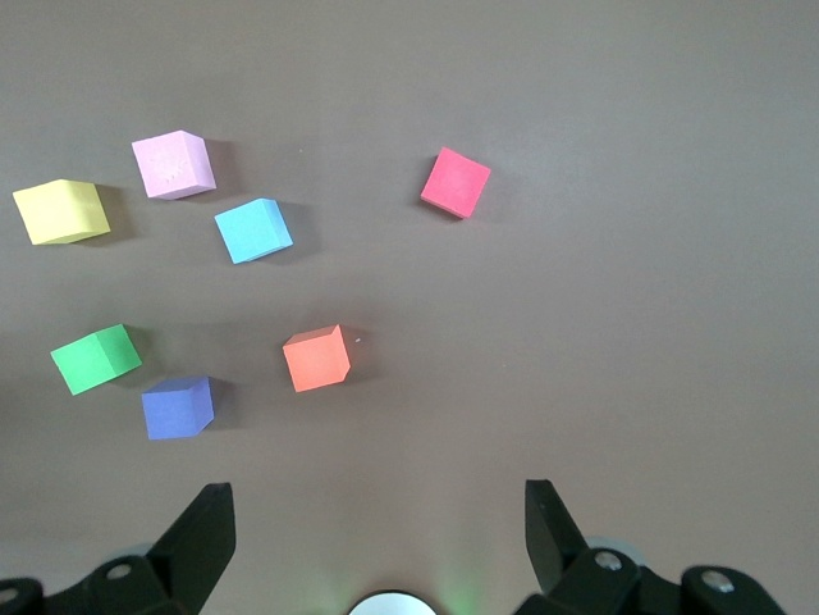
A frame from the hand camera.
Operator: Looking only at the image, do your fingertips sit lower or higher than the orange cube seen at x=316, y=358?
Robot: lower
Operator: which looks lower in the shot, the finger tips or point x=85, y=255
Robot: the finger tips
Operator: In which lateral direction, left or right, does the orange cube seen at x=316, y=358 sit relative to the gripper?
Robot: left
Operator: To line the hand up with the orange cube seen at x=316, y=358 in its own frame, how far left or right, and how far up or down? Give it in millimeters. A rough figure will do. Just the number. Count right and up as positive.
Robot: -100, -48
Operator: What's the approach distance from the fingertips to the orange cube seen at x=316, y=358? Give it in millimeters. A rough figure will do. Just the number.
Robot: 427
